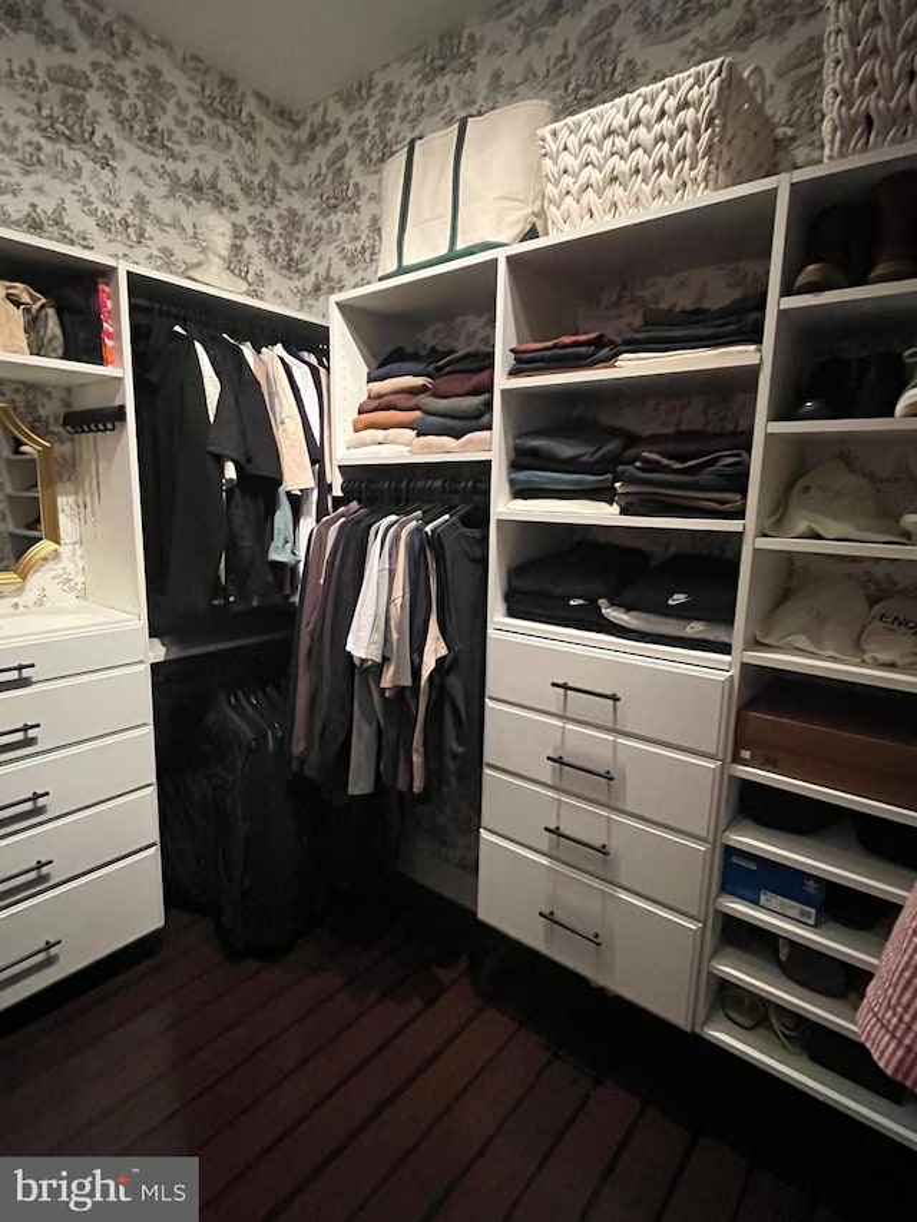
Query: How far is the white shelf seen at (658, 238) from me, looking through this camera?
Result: 1.66 metres.
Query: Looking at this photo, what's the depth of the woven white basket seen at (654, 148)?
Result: 1.55 metres.
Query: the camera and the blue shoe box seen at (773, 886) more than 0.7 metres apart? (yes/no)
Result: Yes.
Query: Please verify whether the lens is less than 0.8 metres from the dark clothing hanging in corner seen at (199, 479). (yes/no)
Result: No.
